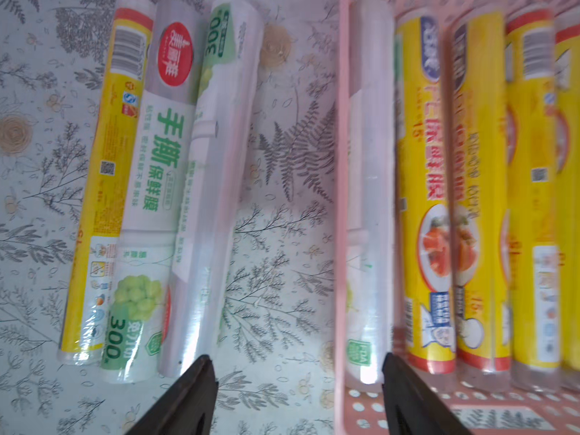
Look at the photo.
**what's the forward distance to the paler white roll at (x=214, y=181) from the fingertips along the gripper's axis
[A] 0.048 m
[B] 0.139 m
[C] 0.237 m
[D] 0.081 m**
B

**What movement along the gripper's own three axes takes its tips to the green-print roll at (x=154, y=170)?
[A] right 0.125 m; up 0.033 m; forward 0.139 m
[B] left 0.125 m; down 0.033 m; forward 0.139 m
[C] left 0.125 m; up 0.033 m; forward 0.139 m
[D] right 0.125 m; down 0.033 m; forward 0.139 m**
C

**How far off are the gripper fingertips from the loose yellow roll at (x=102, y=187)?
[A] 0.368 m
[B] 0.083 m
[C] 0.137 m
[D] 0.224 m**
D

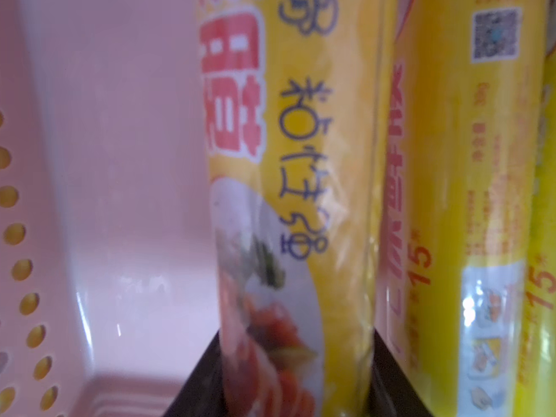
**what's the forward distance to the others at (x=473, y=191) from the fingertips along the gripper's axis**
0.005 m.

